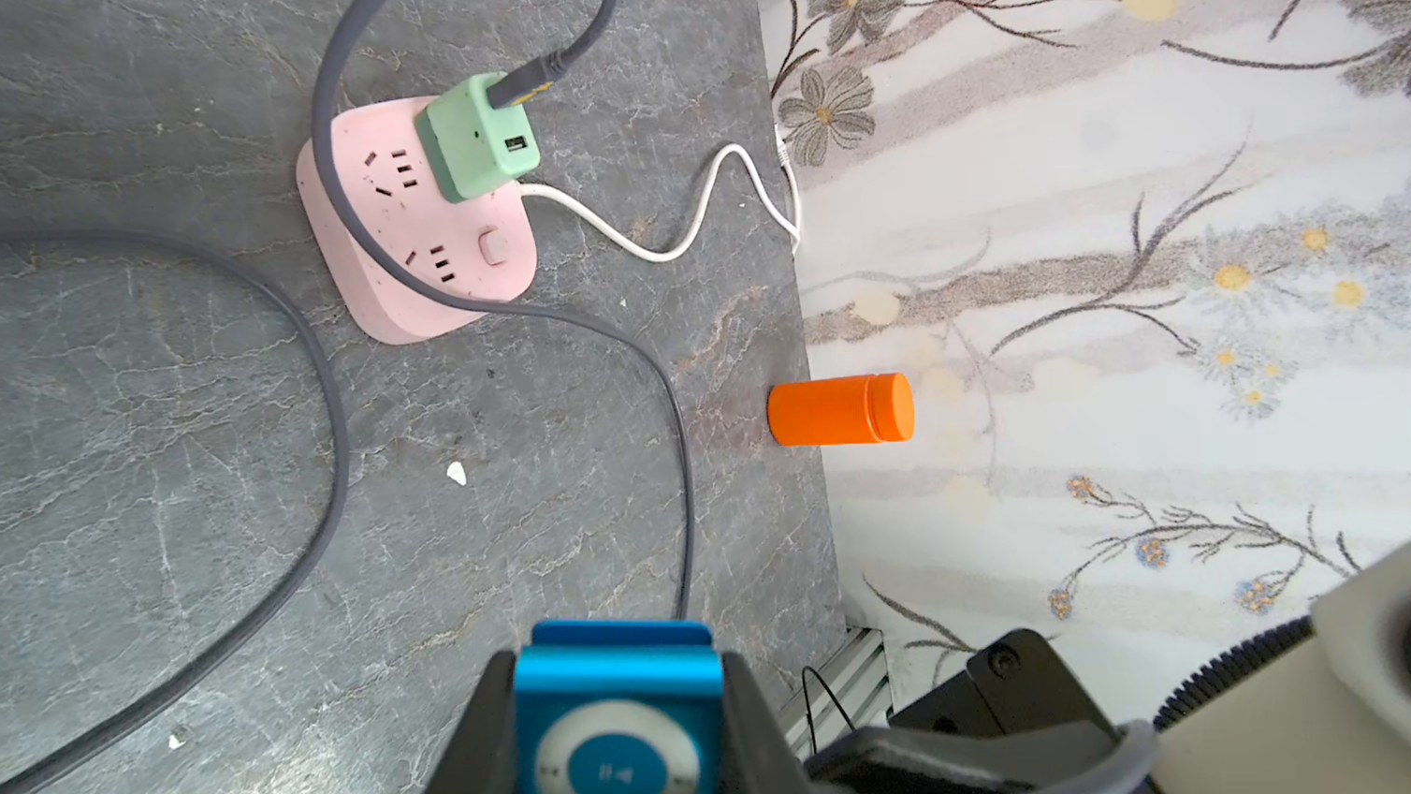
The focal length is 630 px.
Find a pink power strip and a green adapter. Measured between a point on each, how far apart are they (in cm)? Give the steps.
Pink power strip: pixel (463, 245), depth ≈ 29.6 cm
Green adapter: pixel (482, 152), depth ≈ 26.3 cm
Difference across the image ≈ 3.6 cm
Depth difference = 29.6 - 26.3 = 3.3 cm
Distance = √(difference across the image² + depth difference²) = √(3.6² + 3.3²) = 4.9 cm
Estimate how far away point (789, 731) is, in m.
0.500
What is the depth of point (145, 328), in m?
0.222
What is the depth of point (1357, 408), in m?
0.454
